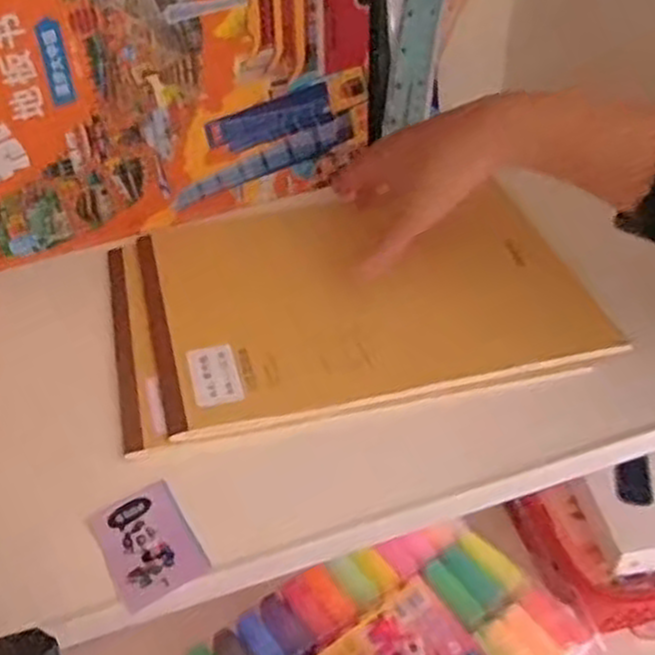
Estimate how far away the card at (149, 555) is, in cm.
37.6
